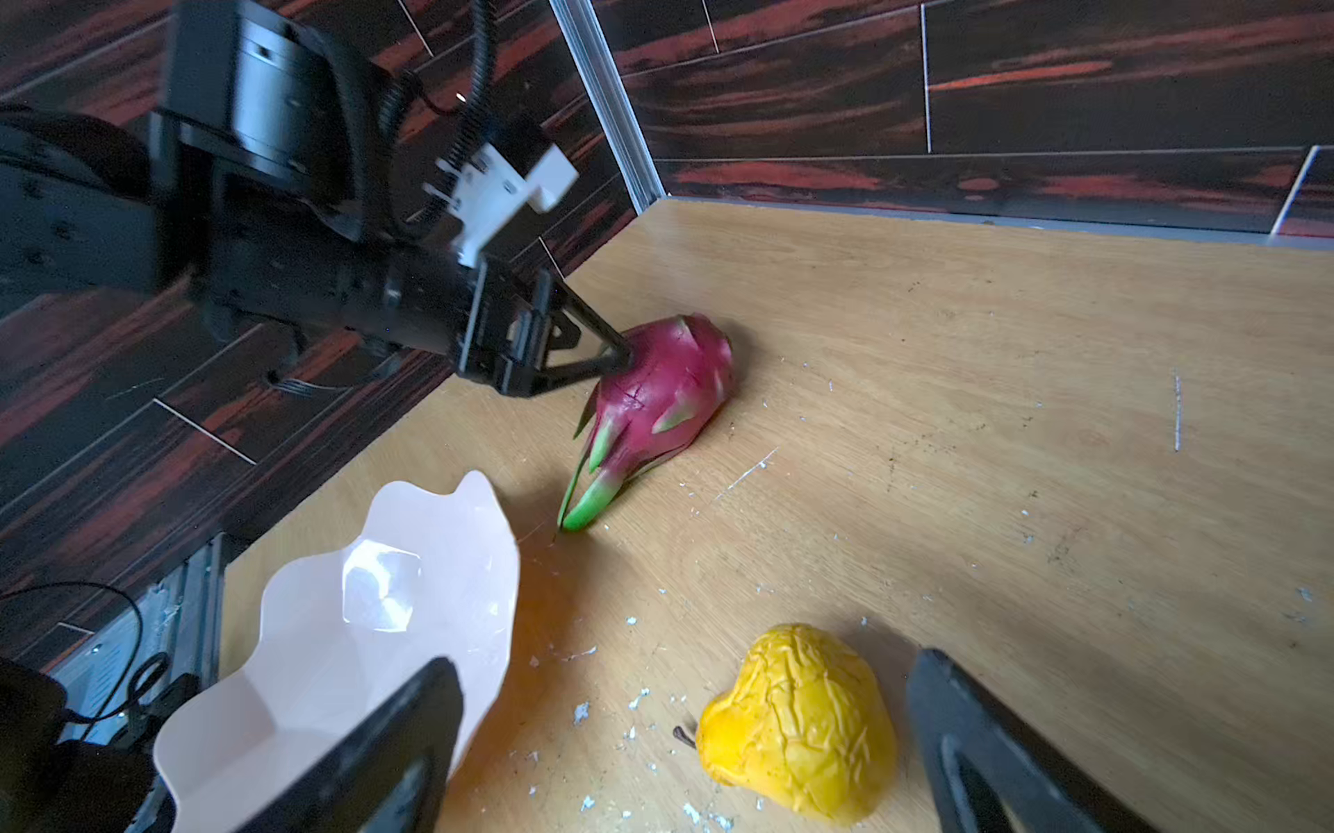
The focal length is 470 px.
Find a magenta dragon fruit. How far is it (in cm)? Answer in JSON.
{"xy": [650, 406], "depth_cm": 32.9}
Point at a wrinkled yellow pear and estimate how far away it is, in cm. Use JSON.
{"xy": [794, 738], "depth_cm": 17.2}
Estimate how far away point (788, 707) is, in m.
0.178
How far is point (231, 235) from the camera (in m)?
0.203
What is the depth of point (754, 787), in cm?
18.9
